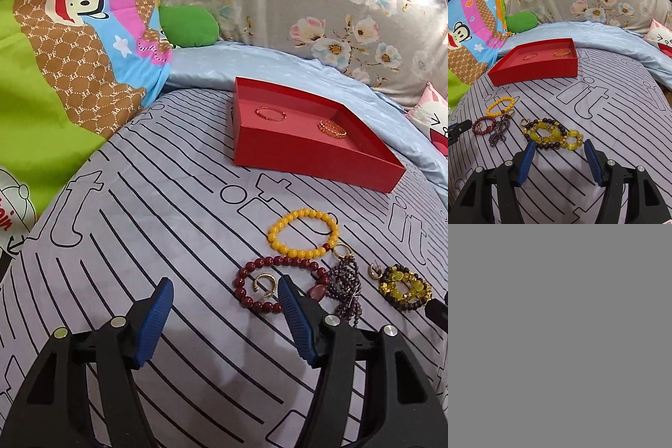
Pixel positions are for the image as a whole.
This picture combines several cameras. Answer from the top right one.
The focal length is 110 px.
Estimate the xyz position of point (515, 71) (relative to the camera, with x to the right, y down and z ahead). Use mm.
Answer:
(-109, -100, 234)

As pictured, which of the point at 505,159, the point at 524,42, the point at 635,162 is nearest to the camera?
the point at 635,162

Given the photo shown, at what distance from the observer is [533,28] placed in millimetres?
810

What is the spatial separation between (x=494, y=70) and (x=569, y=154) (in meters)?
0.306

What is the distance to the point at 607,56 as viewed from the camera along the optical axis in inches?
13.01

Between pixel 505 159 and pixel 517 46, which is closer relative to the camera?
pixel 505 159

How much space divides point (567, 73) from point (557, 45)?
0.784ft

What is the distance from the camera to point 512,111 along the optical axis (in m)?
0.202

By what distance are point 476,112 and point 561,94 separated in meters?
0.219

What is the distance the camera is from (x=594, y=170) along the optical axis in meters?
0.078

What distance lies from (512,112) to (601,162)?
184 millimetres

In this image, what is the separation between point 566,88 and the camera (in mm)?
224

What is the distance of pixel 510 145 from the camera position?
0.157 meters

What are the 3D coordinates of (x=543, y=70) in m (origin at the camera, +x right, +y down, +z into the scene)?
(-0.037, -0.097, 0.235)

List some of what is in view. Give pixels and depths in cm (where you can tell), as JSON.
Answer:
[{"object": "red tray", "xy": [535, 70], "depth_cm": 23.4}, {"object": "gold chain bangle", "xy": [562, 52]}, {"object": "dark red bead bracelet", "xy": [483, 125]}, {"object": "yellow bead bracelet", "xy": [500, 106]}, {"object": "yellow-and-black bead bracelet", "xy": [553, 134]}, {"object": "purple bead strand", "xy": [498, 133]}]

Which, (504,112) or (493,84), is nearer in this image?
(504,112)

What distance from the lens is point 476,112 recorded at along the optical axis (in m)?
0.215

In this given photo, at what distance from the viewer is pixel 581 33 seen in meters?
0.465
